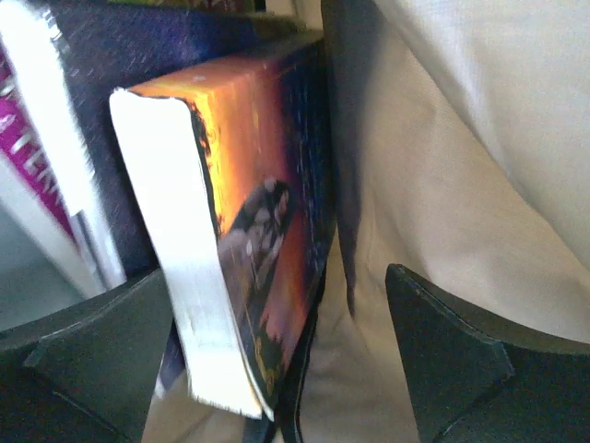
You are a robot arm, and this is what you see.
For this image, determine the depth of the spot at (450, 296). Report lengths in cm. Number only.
10.5
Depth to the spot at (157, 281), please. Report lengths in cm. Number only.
12.7
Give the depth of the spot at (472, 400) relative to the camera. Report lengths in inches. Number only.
3.1
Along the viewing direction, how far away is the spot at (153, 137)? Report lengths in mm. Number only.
109
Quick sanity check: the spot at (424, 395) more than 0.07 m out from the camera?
yes
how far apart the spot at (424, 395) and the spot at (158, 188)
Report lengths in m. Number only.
0.105
